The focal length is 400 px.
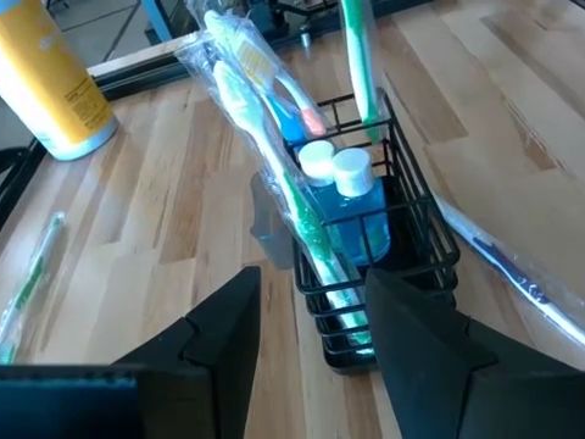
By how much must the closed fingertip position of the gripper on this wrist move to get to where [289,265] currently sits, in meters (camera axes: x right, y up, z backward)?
(-0.008, -0.011, -0.160)

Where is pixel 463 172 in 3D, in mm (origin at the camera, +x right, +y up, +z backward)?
(154, 42, -362)

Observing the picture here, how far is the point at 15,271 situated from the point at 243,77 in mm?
414

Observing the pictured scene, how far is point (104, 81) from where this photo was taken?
0.730 m

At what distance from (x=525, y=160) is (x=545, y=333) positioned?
0.539 ft

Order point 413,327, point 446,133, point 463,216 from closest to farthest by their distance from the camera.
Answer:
point 413,327, point 463,216, point 446,133

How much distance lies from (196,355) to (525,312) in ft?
0.892

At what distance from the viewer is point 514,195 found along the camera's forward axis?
331 millimetres

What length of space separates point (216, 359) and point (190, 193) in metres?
0.421

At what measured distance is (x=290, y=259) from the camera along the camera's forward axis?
0.263 metres

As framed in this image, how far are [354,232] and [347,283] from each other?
6.7 cm

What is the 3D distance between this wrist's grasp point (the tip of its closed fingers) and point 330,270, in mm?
110

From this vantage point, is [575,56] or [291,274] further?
[575,56]

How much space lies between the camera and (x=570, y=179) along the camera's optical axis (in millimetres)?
327

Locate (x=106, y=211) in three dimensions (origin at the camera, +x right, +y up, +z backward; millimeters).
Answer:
(-230, 10, -477)

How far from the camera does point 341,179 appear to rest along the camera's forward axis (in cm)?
24.9

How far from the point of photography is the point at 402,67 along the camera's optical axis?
511mm

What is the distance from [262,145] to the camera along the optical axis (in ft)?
0.614

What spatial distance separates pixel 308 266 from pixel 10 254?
1.391 feet

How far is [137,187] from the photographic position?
1.631 feet

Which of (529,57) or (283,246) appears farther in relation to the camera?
(529,57)

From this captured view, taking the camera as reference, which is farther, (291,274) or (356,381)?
(291,274)

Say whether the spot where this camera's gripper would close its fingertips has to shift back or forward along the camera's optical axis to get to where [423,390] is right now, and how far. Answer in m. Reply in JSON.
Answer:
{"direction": "back", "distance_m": 0.036}

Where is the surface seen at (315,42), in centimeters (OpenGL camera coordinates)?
(3.5, 28.0, -62.7)

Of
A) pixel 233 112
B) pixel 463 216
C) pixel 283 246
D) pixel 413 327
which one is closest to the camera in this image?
pixel 413 327

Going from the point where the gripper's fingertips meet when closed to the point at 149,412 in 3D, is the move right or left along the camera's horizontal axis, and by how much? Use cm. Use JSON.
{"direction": "left", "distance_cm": 1.9}

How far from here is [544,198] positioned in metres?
0.322
